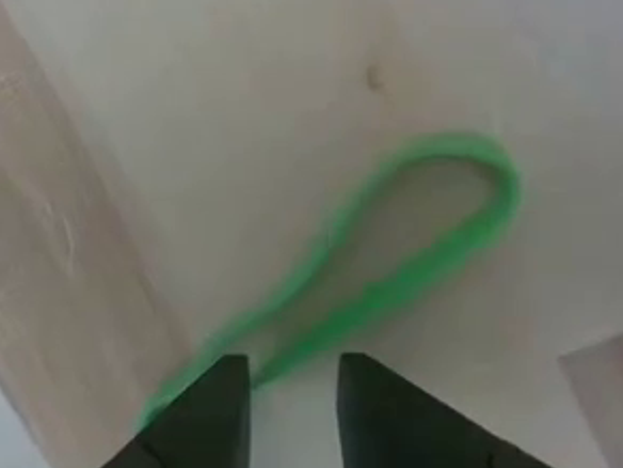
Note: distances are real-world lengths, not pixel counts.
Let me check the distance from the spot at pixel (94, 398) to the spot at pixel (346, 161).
6.3 centimetres
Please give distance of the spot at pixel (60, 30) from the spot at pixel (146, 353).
5.6 centimetres
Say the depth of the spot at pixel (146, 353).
12.1 centimetres
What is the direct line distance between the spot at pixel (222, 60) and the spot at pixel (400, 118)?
2.8 centimetres
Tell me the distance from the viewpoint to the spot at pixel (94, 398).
12.4 centimetres
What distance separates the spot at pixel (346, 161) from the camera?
10.9 centimetres
